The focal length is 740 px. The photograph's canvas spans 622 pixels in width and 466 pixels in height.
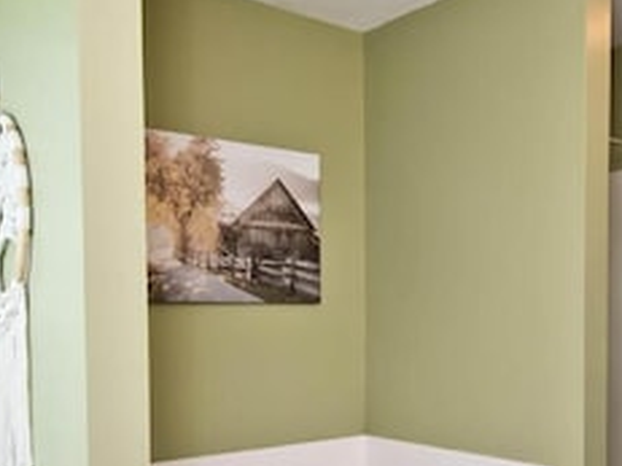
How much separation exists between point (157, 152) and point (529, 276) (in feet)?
4.62

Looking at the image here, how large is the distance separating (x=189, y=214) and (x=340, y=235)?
705mm

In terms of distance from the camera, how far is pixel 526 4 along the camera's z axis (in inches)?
106

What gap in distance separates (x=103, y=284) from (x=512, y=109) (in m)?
1.70

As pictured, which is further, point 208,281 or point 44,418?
point 208,281

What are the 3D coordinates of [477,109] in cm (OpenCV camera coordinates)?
(64, -45, 284)

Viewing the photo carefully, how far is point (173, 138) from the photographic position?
9.48 feet

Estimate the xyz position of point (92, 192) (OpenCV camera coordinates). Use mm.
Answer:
(-423, -67, 1563)

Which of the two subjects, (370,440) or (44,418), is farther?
(370,440)

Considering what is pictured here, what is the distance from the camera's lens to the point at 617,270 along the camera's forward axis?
3134mm

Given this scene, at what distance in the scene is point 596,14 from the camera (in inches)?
98.0

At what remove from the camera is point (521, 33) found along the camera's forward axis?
2690 mm

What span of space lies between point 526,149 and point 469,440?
1098 millimetres

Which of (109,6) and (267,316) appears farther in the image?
(267,316)

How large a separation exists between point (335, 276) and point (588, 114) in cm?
128

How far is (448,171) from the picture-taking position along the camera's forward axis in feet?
9.67

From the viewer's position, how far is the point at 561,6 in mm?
2551

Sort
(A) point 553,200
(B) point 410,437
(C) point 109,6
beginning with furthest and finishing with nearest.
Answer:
(B) point 410,437 → (A) point 553,200 → (C) point 109,6

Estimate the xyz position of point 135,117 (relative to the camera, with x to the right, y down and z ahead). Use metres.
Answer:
(-0.35, -0.22, 1.64)

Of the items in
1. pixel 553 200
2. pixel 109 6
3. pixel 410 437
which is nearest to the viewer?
pixel 109 6

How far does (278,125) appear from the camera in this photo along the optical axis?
318 cm

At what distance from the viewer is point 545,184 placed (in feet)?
8.34

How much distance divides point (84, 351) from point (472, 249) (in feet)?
5.51
